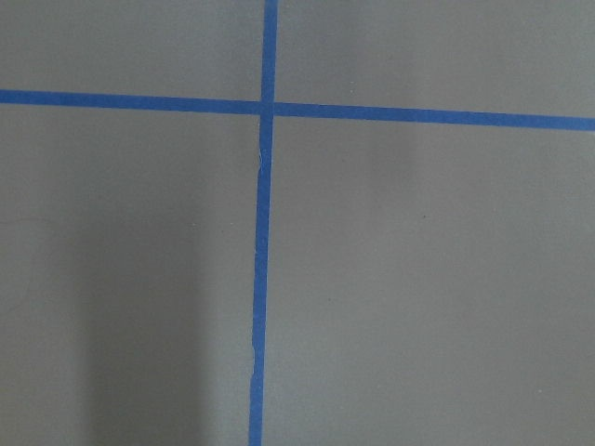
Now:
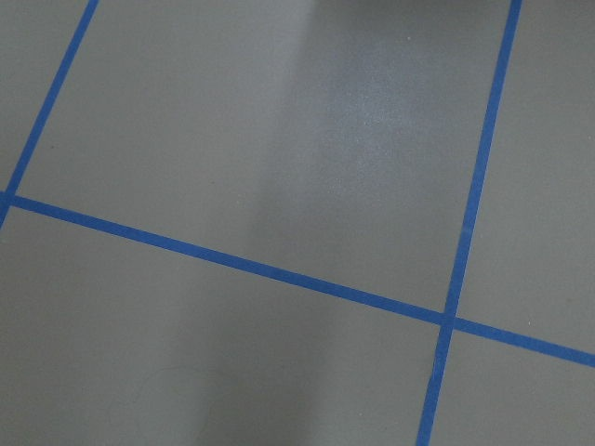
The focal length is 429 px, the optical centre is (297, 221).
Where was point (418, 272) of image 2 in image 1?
[226, 63]
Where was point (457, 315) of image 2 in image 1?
[276, 100]
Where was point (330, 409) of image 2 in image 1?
[163, 225]
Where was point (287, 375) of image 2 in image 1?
[109, 203]
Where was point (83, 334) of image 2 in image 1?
out of view
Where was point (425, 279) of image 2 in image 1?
[235, 68]
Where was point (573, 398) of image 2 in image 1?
[403, 157]
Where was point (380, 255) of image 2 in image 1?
[181, 53]
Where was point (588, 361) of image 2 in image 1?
[414, 118]
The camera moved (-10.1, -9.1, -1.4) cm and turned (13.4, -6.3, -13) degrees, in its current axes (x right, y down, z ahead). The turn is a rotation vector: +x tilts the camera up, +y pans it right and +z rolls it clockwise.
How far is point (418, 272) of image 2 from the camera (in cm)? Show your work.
Match in image 1: (226, 63)
Lens distortion: small
Without the rotation = (226, 63) rotated by (-13.4, 6.3, 13) degrees = (300, 164)
Shift in x = 300 - 418 = -118 px
Pixels from centre = 300 - 297 = 3 px
Depth = (focal length * move right - pixels from centre * move ahead) / shift = (429 * (-10.1) - 3 * (-1.4)) / (-118) = (-4332.9 - (-4.2)) / (-118) = -4328.7 / (-118) = 36.7 cm
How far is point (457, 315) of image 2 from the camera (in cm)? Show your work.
Match in image 1: (276, 100)
Lens distortion: small
Without the rotation = (276, 100) rotated by (-13.4, 6.3, 13) degrees = (339, 206)
Shift in x = 339 - 457 = -118 px
Pixels from centre = 339 - 297 = 42 px
Depth = (focal length * move right - pixels from centre * move ahead) / shift = (429 * (-10.1) - 42 * (-1.4)) / (-118) = (-4332.9 - (-58.8)) / (-118) = -4274.1 / (-118) = 36.2 cm
